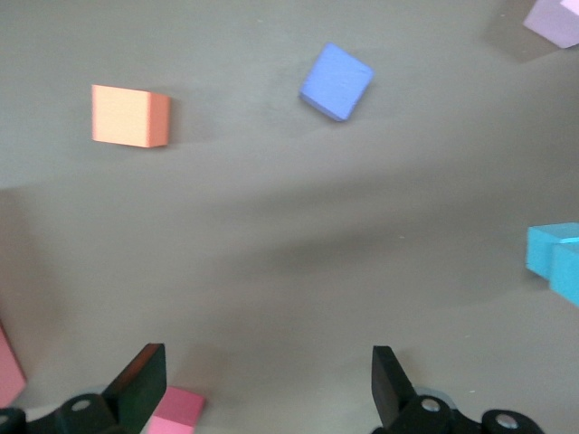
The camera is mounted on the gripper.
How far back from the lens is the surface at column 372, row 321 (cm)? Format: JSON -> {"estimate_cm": 50.5}
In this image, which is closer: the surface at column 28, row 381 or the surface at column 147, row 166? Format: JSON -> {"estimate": "surface at column 147, row 166"}
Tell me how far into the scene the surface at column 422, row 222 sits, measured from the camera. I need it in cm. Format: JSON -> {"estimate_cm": 46.8}
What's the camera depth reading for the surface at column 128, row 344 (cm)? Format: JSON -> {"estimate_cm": 51.9}
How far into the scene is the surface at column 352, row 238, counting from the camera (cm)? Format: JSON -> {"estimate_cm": 47.4}
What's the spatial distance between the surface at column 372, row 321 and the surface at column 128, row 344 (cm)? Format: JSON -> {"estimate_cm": 36.1}
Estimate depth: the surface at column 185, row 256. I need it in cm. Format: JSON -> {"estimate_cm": 48.3}
